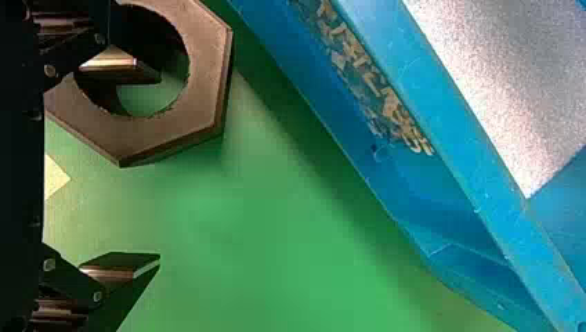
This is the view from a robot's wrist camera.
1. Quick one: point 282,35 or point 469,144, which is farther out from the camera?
Point 282,35
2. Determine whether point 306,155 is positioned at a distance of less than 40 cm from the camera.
Yes
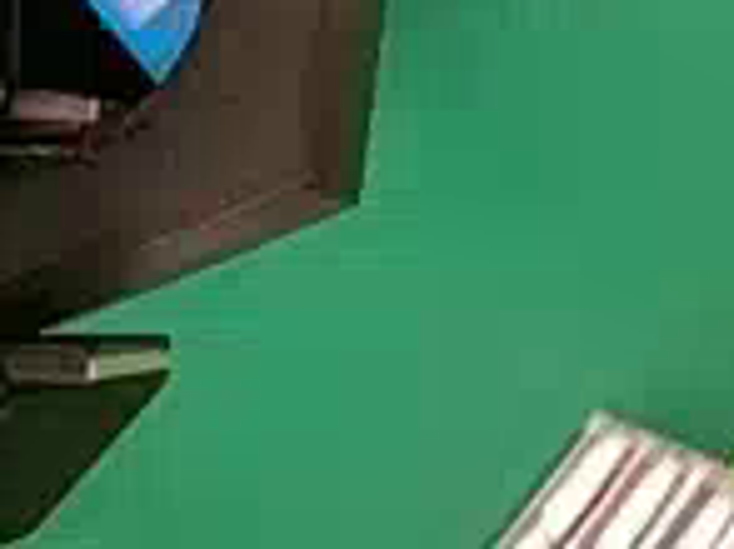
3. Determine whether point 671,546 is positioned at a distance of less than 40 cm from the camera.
No
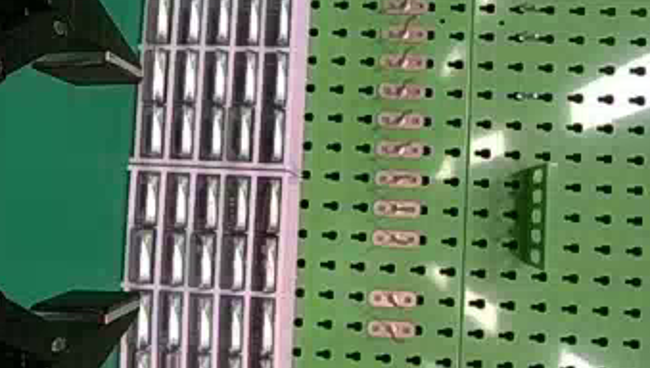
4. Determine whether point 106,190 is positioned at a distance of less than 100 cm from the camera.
Yes
